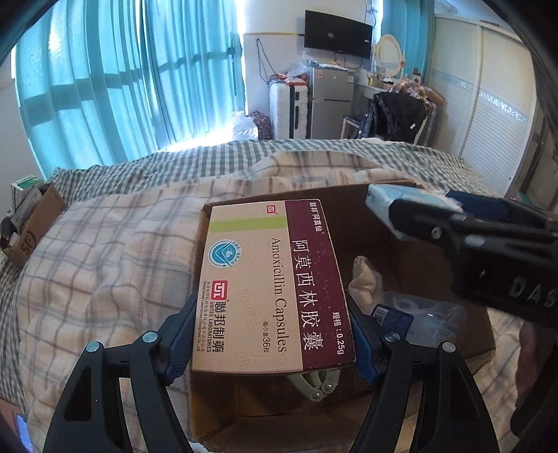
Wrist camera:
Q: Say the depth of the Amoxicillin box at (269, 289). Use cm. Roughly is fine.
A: roughly 10 cm
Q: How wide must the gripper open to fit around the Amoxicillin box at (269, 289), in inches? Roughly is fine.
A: roughly 3 in
